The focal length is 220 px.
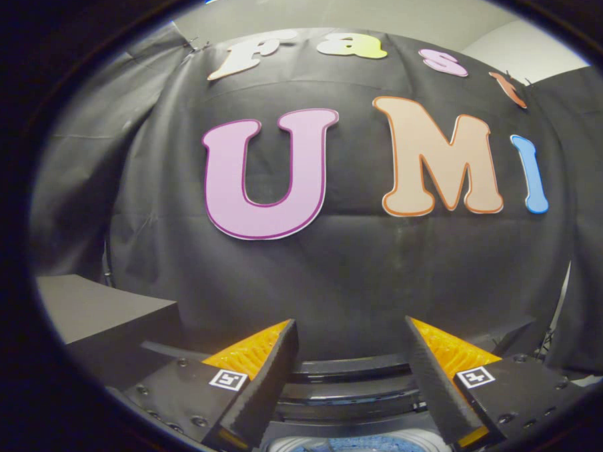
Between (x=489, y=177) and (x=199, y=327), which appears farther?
(x=199, y=327)

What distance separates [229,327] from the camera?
0.44 metres

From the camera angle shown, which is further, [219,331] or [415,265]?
[219,331]

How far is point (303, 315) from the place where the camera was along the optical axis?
1.369ft

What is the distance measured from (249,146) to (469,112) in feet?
1.91

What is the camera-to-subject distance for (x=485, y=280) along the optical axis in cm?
36.4

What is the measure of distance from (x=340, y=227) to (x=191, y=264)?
0.35m

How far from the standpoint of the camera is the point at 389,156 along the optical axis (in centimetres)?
40.2

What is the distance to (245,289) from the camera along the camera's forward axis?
0.43 meters

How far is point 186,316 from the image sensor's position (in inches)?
17.78

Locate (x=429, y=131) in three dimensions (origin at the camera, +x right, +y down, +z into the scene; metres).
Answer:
(0.266, -0.252, 0.380)

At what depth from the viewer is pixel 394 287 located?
39.4 centimetres

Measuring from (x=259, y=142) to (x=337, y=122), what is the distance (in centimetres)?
17.4

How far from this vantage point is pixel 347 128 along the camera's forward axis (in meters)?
0.41

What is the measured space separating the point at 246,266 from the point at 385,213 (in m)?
0.31

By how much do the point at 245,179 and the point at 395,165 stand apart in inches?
12.05

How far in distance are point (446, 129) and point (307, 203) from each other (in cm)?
39.0

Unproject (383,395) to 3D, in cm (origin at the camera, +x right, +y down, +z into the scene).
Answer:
(9.2, 26.5, 19.4)

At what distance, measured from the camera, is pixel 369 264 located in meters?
0.40

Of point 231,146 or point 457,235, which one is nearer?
point 457,235

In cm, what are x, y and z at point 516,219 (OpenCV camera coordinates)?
(54.5, -3.4, 35.9)
